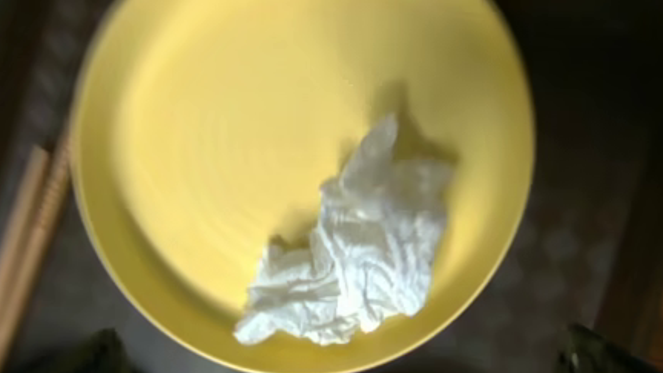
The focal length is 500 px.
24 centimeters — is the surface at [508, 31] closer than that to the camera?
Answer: yep
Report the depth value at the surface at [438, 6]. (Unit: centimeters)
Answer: 19.8 centimeters
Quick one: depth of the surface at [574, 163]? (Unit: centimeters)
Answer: 20.3 centimeters
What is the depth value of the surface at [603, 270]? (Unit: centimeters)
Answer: 20.2 centimeters
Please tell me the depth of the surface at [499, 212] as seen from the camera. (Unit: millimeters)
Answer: 196 millimeters
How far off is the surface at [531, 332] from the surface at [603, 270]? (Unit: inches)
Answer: 1.5 inches
